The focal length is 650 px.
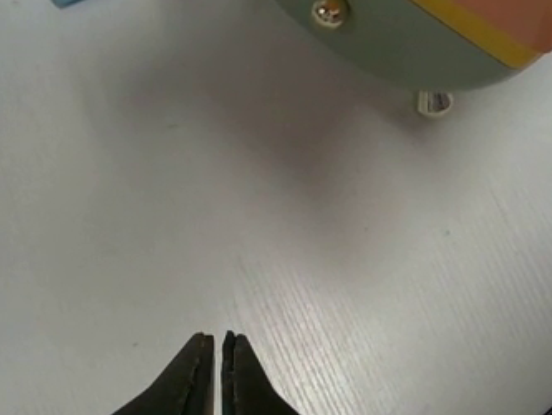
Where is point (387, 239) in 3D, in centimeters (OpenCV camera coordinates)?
(6.9, 2.1, 41.1)

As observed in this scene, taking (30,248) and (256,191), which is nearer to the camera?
(30,248)

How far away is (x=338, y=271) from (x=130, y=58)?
0.652 feet

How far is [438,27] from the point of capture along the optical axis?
1.214ft

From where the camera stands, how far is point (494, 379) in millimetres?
382

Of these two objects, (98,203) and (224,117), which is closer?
(98,203)

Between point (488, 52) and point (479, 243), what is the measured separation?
122 millimetres

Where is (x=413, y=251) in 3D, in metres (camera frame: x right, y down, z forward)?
(0.086, 0.028, 0.410)

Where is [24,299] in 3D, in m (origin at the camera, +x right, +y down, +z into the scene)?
(-0.146, 0.053, 0.366)

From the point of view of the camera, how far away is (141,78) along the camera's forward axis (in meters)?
0.437

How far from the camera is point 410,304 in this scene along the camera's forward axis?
15.55 inches

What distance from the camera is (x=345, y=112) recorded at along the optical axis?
44.6cm

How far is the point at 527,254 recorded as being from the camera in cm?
42.0

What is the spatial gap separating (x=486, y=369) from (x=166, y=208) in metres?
0.216

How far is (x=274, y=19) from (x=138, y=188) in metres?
0.160

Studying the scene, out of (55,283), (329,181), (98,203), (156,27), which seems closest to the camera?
(55,283)

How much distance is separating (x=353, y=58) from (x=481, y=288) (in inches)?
6.60

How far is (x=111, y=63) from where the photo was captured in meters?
0.439

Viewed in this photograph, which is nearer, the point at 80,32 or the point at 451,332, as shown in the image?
the point at 451,332

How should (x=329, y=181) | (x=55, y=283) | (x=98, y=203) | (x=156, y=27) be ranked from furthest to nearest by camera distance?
(x=156, y=27) > (x=329, y=181) > (x=98, y=203) > (x=55, y=283)

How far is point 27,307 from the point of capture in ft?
1.194

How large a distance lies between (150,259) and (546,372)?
247 millimetres

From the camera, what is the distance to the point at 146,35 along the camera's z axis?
1.482 ft
